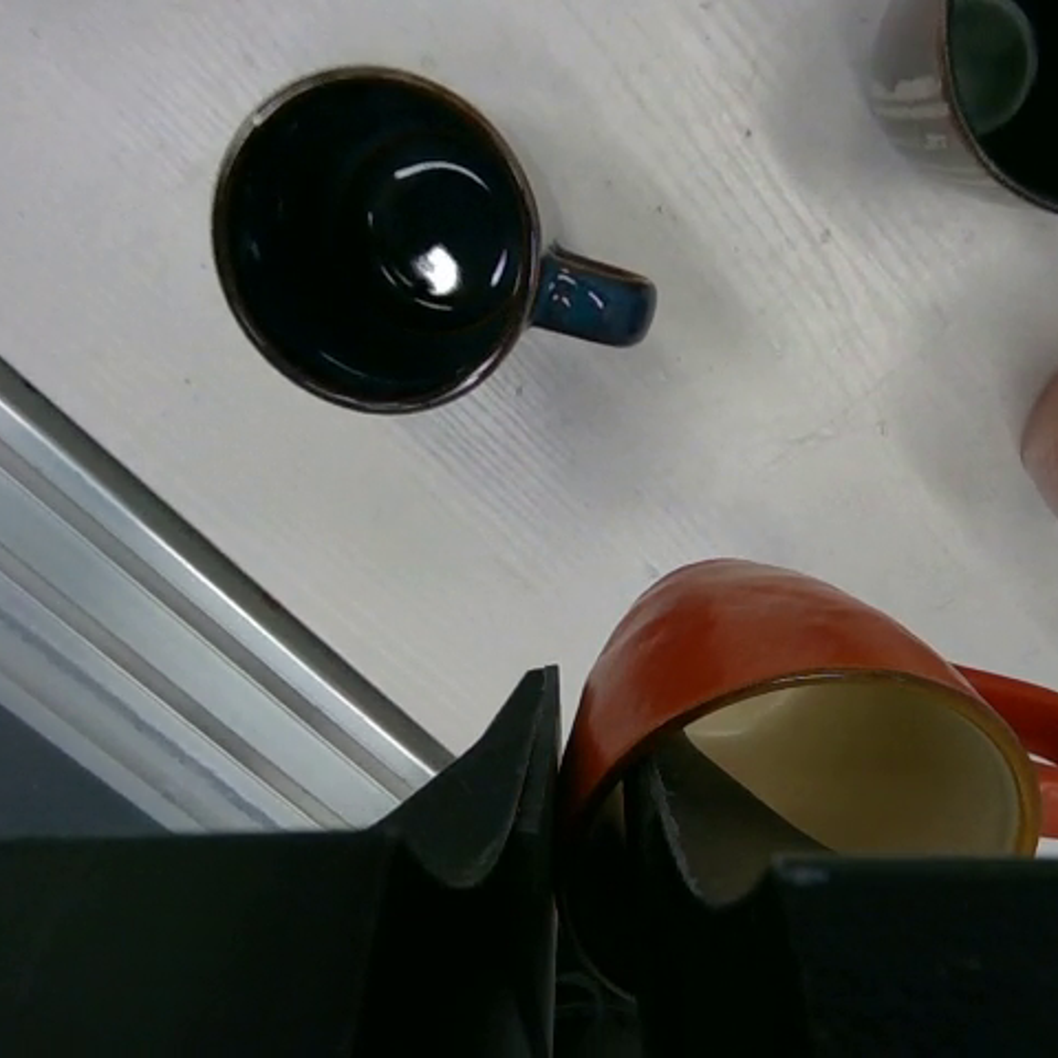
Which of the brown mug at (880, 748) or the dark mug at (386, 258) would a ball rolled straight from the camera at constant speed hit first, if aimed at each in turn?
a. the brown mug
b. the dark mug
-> a.
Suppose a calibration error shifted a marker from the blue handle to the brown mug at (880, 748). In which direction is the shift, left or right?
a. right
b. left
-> a.
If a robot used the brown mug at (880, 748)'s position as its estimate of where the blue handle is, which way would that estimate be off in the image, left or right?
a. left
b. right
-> b.
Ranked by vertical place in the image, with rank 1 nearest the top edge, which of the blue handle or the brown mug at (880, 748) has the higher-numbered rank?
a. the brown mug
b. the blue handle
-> a.
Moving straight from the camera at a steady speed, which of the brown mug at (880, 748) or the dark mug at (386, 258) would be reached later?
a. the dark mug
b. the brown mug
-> a.
